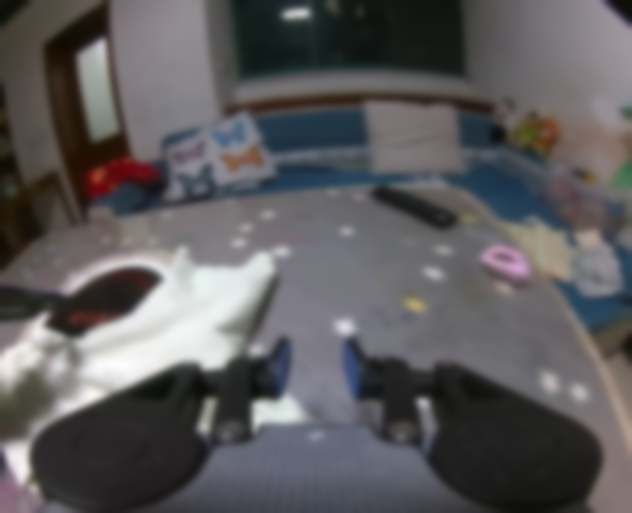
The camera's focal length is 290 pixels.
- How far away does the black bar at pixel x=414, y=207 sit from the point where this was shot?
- 43 cm.
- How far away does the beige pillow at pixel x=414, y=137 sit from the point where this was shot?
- 151 cm.
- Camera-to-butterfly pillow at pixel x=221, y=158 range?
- 149 cm.
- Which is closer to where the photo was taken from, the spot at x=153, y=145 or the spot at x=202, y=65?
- The spot at x=202, y=65.
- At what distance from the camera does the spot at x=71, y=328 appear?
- 29 cm.
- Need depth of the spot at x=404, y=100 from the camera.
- 193 cm.
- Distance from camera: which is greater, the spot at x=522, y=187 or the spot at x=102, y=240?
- The spot at x=522, y=187.
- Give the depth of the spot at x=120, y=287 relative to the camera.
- 36 cm.
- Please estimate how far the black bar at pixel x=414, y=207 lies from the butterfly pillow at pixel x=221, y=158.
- 137 cm.
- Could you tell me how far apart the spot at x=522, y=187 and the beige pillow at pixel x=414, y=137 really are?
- 69 cm.
